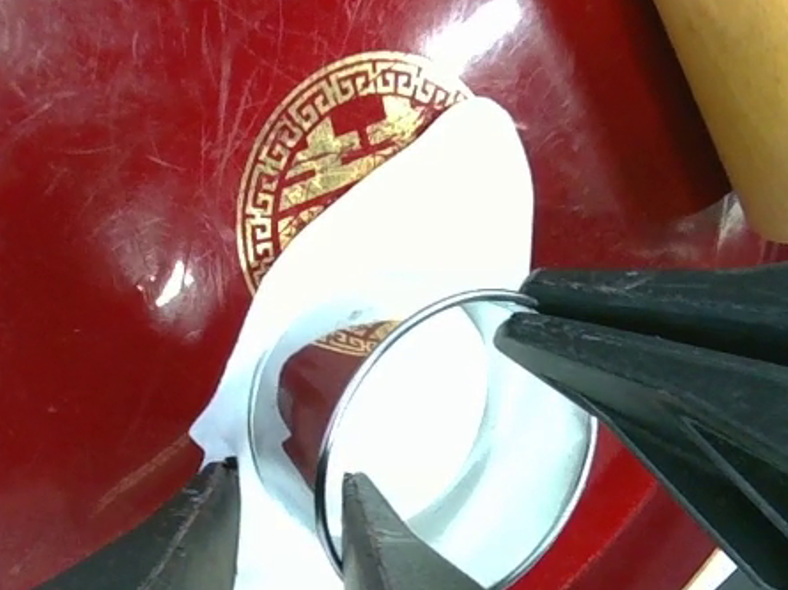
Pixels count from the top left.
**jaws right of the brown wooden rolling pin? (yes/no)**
no

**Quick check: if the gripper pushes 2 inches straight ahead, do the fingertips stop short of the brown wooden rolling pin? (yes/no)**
yes

